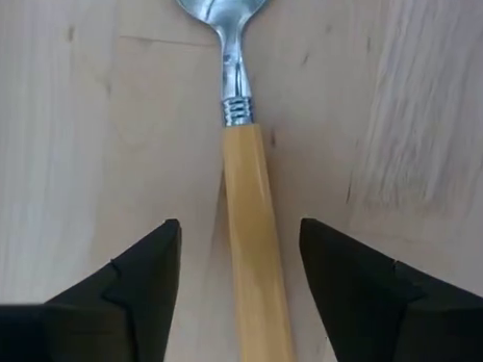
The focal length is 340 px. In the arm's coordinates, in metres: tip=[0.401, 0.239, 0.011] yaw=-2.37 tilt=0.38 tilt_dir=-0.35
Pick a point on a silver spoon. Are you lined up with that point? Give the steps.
Silver spoon: at (244, 185)
Where the gripper would land: (245, 234)
Offset right in the picture ≈ 0.000 m
Offset up in the picture ≈ 0.016 m
Picture right, in the arm's axes = (cos(yaw), sin(yaw)) = (cos(-2.37), sin(-2.37)) = (-0.717, -0.697)
Picture up, in the arm's axes = (-sin(yaw), cos(yaw)) = (0.697, -0.717)
Move = offset right × picture right + offset up × picture up = 0.000 × (-0.717, -0.697) + 0.016 × (0.697, -0.717) = (0.011, -0.011) m
Goal = tip + move = (0.401, 0.239) + (0.011, -0.011) = (0.412, 0.228) m
Length of the move = √(0.011² + (-0.011)²) = 0.016 m
Lined up (within 0.02 m)? 0.016 < 0.02, so yes
